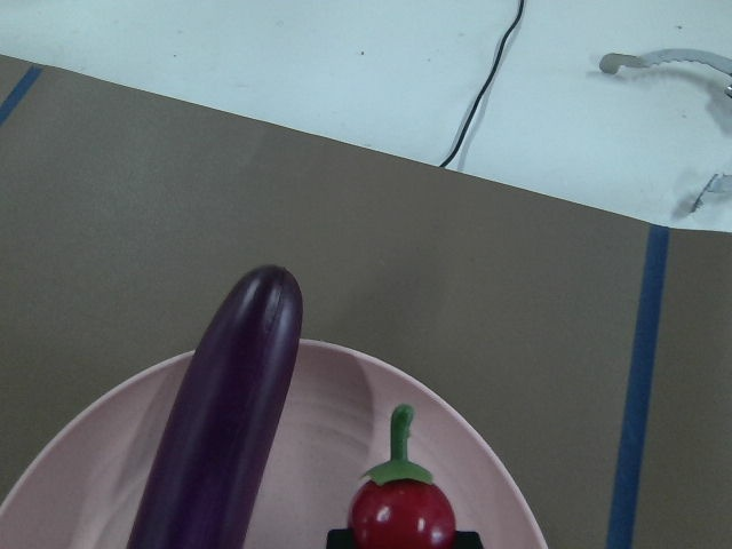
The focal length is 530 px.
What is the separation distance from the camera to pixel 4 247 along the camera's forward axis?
0.984ft

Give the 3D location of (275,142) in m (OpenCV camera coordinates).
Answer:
(-0.055, -0.082, 0.322)

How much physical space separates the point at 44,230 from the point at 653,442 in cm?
33.6

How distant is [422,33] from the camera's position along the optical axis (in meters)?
0.51

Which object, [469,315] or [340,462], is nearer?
[340,462]

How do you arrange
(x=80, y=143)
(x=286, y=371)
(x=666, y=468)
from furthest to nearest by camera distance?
(x=80, y=143), (x=666, y=468), (x=286, y=371)

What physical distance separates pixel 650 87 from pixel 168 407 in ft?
1.54

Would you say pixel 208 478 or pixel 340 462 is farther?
pixel 340 462

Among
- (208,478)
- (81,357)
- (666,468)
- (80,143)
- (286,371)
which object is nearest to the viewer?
(208,478)

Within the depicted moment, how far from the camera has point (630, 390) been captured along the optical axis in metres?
0.25

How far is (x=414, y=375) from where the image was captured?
257 millimetres

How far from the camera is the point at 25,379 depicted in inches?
10.52

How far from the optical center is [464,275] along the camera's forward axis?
0.912 feet

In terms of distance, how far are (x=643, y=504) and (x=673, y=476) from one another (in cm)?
1.9

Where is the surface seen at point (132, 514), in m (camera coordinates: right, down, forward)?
(-0.101, 0.102, 0.230)

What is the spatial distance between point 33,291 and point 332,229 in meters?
0.17

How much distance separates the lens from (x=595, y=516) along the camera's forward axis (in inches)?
8.95

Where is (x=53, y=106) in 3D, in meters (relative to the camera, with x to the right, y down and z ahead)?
(-0.203, -0.111, 0.344)

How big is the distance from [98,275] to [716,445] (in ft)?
1.04

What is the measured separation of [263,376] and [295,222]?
0.381ft

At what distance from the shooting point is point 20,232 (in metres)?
0.30

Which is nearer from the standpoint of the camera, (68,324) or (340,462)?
(340,462)

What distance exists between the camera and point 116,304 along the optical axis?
0.28 m
